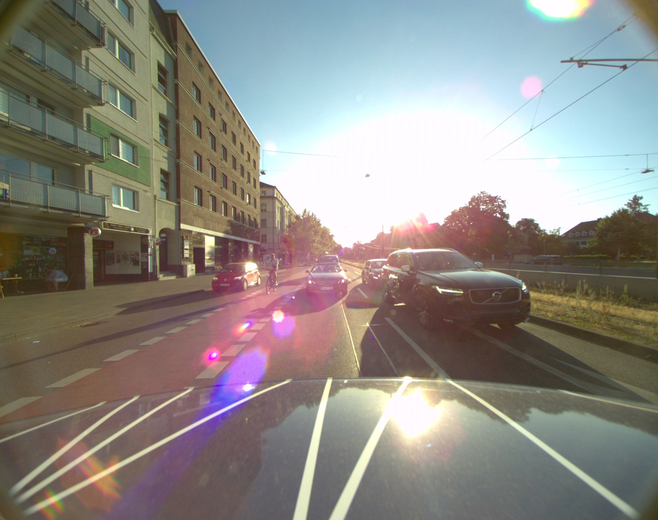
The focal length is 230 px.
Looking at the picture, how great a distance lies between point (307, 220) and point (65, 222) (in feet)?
133

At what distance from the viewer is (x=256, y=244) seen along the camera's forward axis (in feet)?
123

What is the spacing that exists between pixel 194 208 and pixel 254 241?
15.9 metres

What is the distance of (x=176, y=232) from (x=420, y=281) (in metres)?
19.3

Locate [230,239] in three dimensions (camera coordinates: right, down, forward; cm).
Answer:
(-1182, -270, 2723)

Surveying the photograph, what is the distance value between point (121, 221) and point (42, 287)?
4.73 meters

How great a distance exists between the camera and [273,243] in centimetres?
5097

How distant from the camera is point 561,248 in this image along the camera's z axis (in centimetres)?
7468

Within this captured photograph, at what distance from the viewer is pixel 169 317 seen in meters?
7.28

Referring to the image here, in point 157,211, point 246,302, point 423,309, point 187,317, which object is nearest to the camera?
point 423,309

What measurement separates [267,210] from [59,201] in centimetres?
4226

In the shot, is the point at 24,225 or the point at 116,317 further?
the point at 24,225

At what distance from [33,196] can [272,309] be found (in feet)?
33.6

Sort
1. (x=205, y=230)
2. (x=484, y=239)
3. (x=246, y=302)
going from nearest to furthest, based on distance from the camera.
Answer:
(x=246, y=302) < (x=205, y=230) < (x=484, y=239)

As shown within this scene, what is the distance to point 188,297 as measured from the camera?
10970mm

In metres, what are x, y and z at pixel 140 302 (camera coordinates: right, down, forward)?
(-7.59, 1.60, 9.23)

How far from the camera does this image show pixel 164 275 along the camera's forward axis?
685 inches

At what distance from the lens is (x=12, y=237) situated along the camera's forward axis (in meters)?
10.7

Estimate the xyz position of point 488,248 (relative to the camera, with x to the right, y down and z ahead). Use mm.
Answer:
(48908, -4462, 71496)

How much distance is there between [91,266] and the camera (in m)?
11.7

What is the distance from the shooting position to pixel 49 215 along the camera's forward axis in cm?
931

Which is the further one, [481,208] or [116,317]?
[481,208]

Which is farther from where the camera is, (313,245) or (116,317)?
(313,245)
